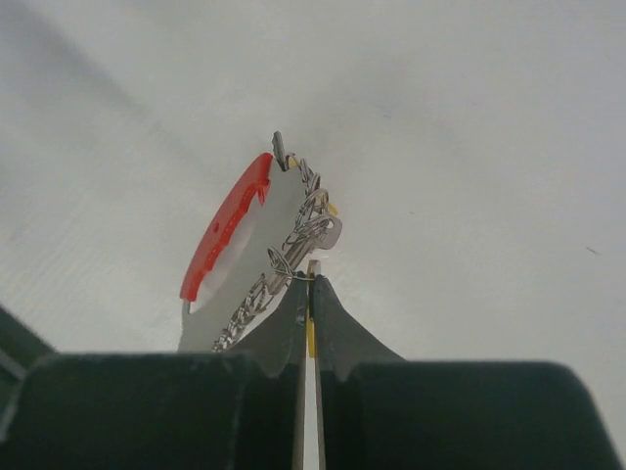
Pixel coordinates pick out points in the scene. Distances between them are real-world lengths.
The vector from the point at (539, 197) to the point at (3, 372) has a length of 0.436m.
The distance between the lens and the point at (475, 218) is 0.310m.
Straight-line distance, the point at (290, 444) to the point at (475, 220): 0.284m.
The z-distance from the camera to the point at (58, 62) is 0.269m.
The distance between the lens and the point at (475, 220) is 0.310m.
